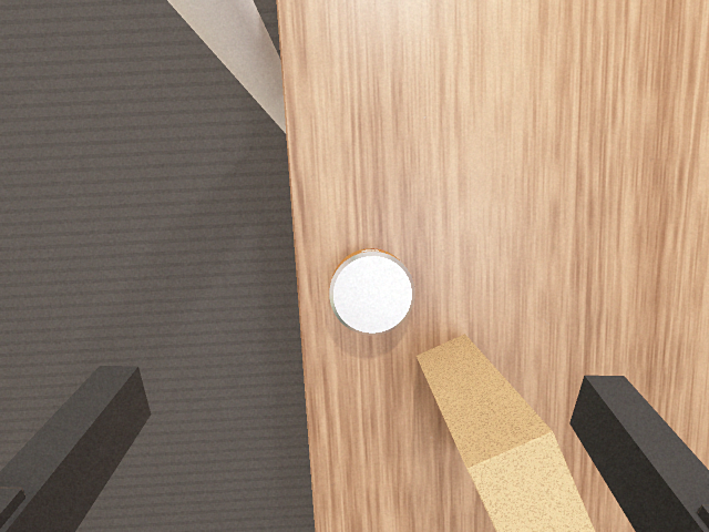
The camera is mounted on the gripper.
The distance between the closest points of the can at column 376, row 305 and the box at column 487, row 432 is 4.9 centimeters.
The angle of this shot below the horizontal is 81 degrees.
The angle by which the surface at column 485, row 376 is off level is 90 degrees.
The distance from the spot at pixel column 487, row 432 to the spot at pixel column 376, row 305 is 15.7 centimeters.
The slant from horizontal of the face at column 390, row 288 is 0 degrees.
